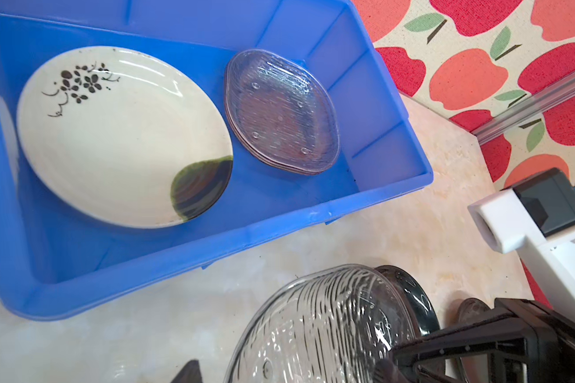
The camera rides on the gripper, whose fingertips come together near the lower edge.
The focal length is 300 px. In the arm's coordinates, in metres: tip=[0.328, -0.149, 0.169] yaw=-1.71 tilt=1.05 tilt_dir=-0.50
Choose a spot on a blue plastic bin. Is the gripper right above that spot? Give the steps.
Blue plastic bin: at (7, 6)
Spot straight below the gripper: (169, 373)
Error right in the image ≈ -0.161 m
Error up in the image ≈ 0.224 m
Image right, in the arm's axes = (cos(yaw), sin(yaw)) = (cos(-1.71), sin(-1.71)) = (-0.139, -0.990)
Image up, in the arm's axes = (-sin(yaw), cos(yaw)) = (0.990, -0.139)
Move = error right · image right + error up · image up = -0.161 · (-0.139, -0.990) + 0.224 · (0.990, -0.139) = (0.244, 0.128) m
Goal = tip + move = (0.328, -0.149) + (0.244, 0.128) = (0.572, -0.021) m
Length of the move = √(0.244² + 0.128²) = 0.276 m
Lined up (within 0.02 m)? 0.276 ≥ 0.02, so no
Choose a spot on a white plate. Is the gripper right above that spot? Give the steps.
White plate: at (124, 134)
Spot straight below the gripper: (169, 373)
Error right in the image ≈ -0.068 m
Error up in the image ≈ 0.162 m
Image right, in the arm's axes = (cos(yaw), sin(yaw)) = (cos(-1.71), sin(-1.71)) = (-0.139, -0.990)
Image up, in the arm's axes = (-sin(yaw), cos(yaw)) = (0.990, -0.139)
Move = error right · image right + error up · image up = -0.068 · (-0.139, -0.990) + 0.162 · (0.990, -0.139) = (0.170, 0.045) m
Goal = tip + move = (0.328, -0.149) + (0.170, 0.045) = (0.498, -0.104) m
Length of the move = √(0.170² + 0.045²) = 0.176 m
Lined up (within 0.02 m)? 0.176 ≥ 0.02, so no
